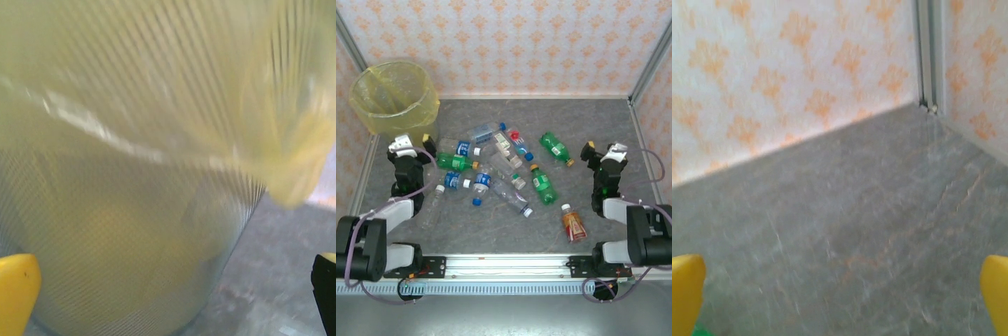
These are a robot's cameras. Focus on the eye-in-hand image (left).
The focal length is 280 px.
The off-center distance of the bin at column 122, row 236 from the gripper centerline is 2.7 cm to the left.
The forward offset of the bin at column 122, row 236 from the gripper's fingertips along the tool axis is 4.9 cm.
